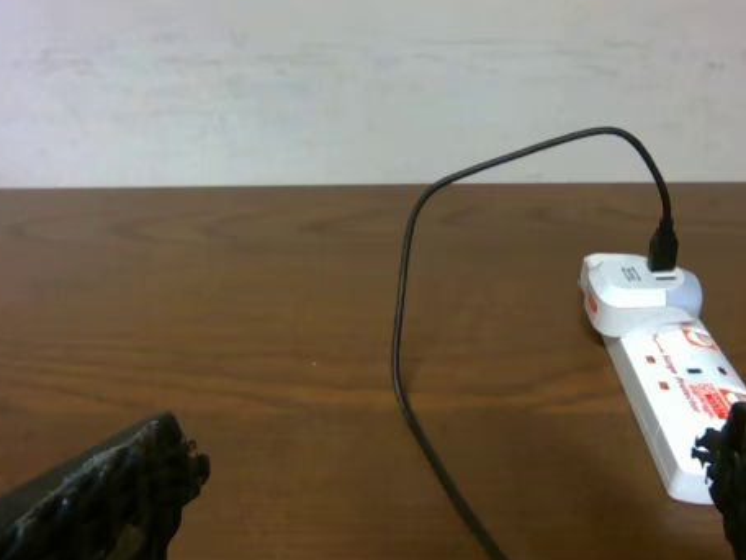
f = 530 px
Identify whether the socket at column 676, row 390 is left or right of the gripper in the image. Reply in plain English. Right.
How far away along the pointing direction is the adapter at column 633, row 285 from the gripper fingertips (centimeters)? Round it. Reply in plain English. Approximately 23 cm.
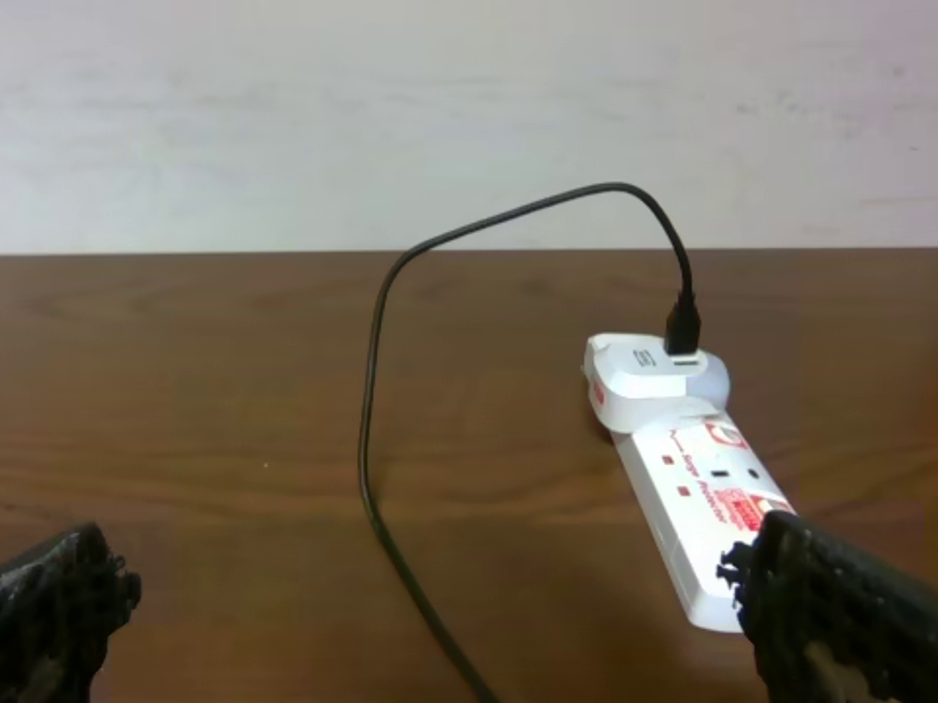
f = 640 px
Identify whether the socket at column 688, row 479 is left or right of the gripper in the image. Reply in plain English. Right.
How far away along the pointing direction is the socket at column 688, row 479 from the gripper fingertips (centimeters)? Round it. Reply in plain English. Approximately 18 cm.
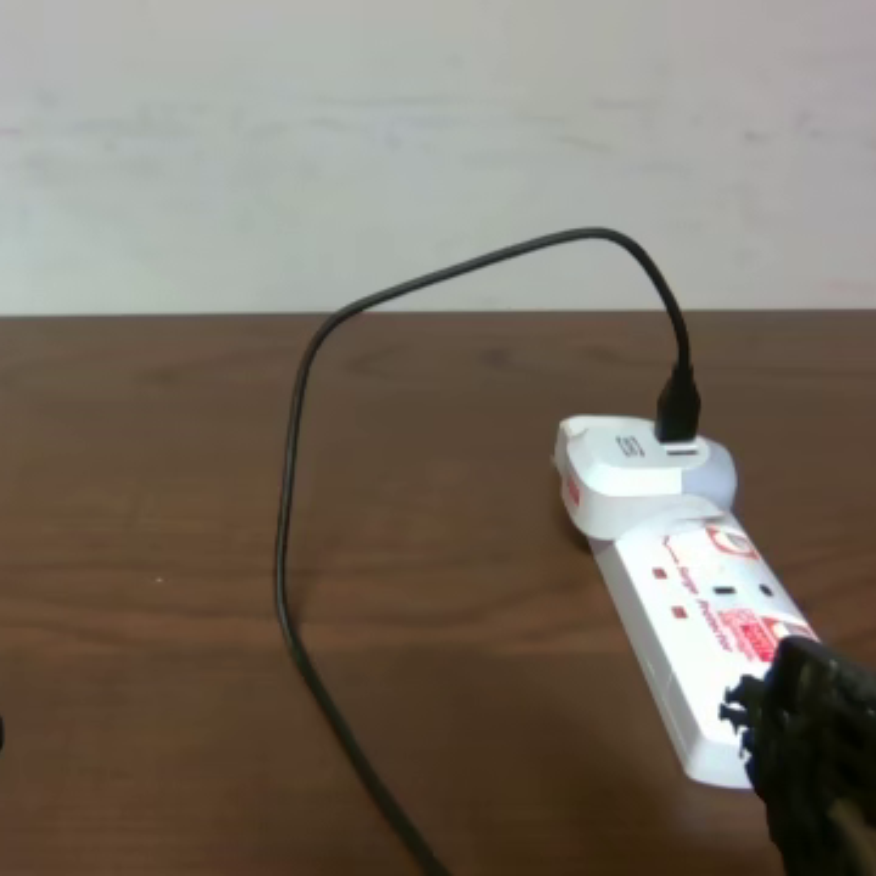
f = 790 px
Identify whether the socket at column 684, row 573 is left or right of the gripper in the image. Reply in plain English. Right.
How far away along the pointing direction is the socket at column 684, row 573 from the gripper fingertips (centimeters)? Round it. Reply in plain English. Approximately 19 cm.
